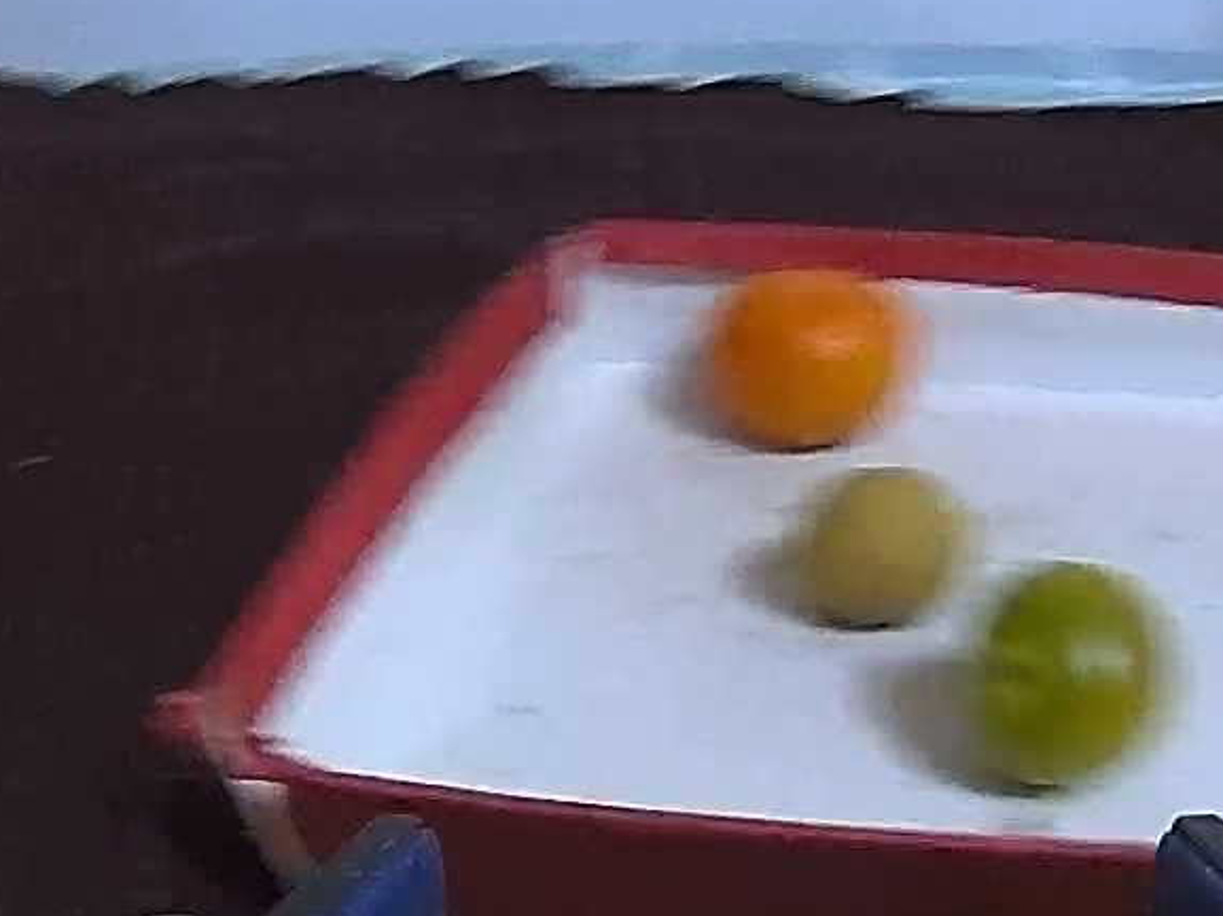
<question>Which way, right or left, should the view swing so the shot moves off the yellowish round fruit at column 878, row 543 and onto the green round fruit at column 1062, row 677?</question>
<answer>right</answer>
<question>Were the photo printed and hung upside down on a wall, which of the orange mandarin at column 804, row 361 or the green round fruit at column 1062, row 677 would be seen nearer the ceiling?</question>
<answer>the green round fruit</answer>
<question>From the camera's view, is the claim 'the orange mandarin at column 804, row 361 is not left of the green round fruit at column 1062, row 677' mistaken?</question>
<answer>yes</answer>
<question>Discarding the one that sits lower in the picture, which of the green round fruit at column 1062, row 677 or the orange mandarin at column 804, row 361 is kept?</question>
<answer>the orange mandarin</answer>
